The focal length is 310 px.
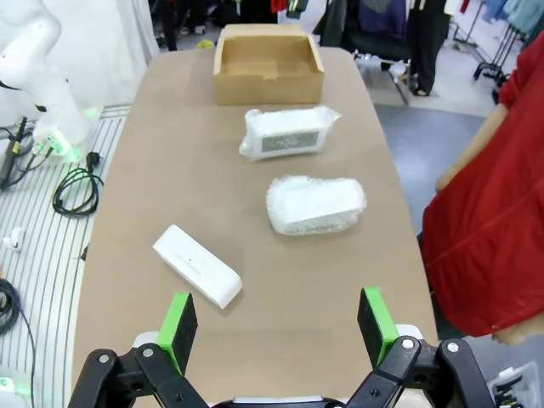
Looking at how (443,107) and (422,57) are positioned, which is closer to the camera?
(422,57)

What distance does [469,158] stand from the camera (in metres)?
0.536

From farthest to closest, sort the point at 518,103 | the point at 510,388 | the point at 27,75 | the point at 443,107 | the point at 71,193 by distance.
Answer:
the point at 443,107
the point at 510,388
the point at 71,193
the point at 27,75
the point at 518,103

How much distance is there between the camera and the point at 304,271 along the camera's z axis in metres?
0.488

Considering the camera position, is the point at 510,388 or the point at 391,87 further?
the point at 391,87

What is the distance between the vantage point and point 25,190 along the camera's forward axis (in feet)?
2.350

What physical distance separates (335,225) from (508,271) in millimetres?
315

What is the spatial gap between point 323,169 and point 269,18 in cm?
145.0

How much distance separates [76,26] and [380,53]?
190.1 cm

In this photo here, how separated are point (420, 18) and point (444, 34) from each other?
24.1cm

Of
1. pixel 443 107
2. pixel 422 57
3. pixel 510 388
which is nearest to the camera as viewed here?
pixel 510 388

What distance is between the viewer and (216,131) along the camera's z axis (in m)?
0.643

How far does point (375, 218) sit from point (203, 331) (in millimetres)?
353

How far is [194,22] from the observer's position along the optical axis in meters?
2.428

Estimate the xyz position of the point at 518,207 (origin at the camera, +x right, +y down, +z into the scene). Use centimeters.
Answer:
(38.3, -0.4, 37.5)

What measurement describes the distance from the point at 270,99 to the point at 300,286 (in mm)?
430

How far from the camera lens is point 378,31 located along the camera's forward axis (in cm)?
193.5

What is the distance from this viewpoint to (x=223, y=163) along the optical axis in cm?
59.9

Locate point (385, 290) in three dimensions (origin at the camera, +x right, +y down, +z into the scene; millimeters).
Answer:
(185, 131, 473)

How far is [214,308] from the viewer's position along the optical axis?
17.78 inches

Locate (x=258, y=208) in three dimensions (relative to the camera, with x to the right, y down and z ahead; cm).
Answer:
(-2.4, -0.3, 54.7)

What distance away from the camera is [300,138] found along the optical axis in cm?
57.2
